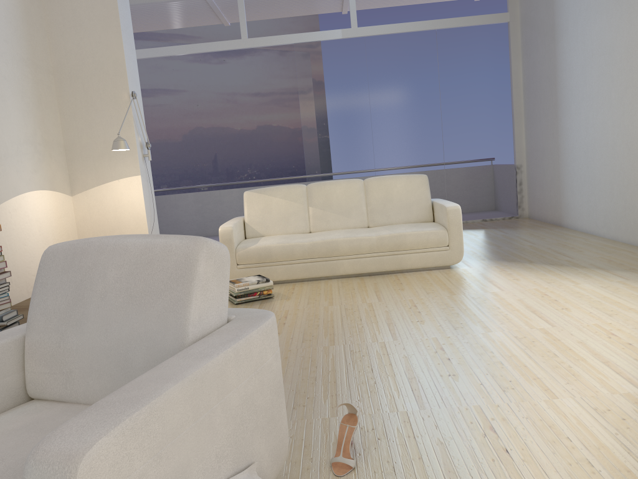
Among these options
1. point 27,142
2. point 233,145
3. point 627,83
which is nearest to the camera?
point 27,142

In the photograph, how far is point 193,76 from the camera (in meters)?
12.6

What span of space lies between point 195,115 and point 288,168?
2.82 meters

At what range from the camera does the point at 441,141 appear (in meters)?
7.89

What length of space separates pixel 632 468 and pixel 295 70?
13.7 m

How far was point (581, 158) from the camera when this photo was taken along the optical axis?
614 cm

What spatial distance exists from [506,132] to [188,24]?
17.5 feet

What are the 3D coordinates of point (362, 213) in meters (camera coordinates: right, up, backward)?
(0.43, 0.25, -5.44)

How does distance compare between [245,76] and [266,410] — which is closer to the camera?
[266,410]

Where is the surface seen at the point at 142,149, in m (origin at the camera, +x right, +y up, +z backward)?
(-1.77, 0.90, -5.54)

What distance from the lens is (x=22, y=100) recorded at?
186 inches

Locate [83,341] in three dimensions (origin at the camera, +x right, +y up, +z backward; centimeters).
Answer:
(-69, -30, -162)

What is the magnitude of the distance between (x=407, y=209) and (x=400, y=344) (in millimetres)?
2545

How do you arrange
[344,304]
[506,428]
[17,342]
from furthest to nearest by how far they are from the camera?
[344,304] > [506,428] > [17,342]

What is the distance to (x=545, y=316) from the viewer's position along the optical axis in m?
3.31

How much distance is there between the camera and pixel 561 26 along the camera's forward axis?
635 cm

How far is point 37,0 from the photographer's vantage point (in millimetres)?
5119

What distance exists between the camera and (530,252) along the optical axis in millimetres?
5332

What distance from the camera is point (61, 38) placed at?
526 cm

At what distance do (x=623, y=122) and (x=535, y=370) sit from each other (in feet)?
12.1

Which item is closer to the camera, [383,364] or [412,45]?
[383,364]

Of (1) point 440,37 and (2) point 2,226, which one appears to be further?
(1) point 440,37

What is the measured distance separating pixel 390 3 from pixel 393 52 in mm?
1675
